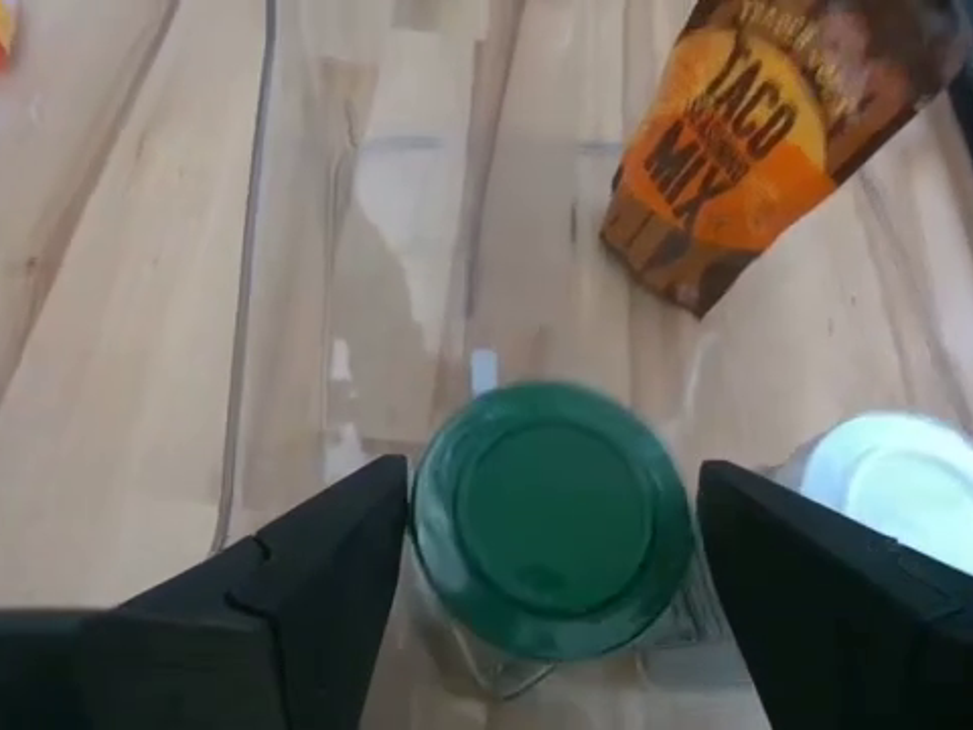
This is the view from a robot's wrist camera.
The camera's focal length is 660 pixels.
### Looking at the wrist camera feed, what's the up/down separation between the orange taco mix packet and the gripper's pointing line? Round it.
Nudge it 2 inches up.

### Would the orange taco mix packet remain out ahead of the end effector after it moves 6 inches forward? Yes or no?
No.

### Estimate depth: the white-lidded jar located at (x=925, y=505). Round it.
I'd estimate 4 inches.

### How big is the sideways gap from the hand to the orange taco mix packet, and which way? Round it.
Close to 3 inches right.

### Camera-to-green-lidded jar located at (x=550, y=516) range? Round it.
4 inches or so.

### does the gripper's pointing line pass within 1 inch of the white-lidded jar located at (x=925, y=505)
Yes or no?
No.

